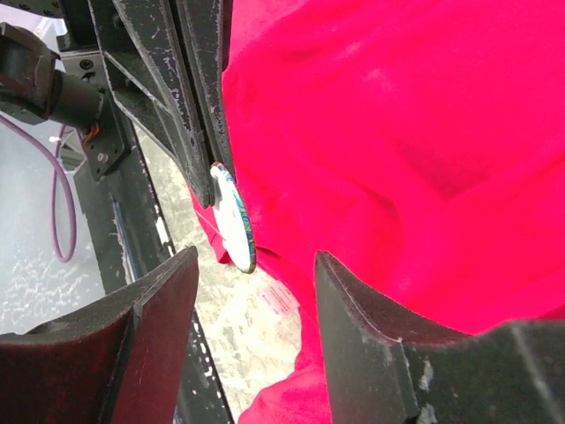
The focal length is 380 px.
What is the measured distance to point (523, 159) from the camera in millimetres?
234

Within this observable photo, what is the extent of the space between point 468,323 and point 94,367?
196mm

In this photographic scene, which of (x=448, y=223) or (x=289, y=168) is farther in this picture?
(x=289, y=168)

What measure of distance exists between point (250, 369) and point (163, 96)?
0.849 feet

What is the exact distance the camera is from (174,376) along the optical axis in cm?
11.2

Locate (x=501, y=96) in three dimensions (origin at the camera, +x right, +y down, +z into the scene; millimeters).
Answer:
(140, -74, 248)

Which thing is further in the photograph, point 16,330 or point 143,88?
point 16,330

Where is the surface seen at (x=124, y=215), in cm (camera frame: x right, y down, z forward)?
(-18.8, 0.4, 44.8)

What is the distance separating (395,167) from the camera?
0.279 m

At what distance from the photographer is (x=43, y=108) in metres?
0.429

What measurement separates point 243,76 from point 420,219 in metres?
0.201

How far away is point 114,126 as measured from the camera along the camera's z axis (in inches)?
18.67

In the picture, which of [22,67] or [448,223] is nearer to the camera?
[448,223]

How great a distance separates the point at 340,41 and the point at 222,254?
205mm

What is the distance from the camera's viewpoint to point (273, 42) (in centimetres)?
33.0

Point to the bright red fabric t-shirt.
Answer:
(434, 132)

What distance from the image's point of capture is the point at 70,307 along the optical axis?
481mm

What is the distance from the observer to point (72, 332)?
68mm
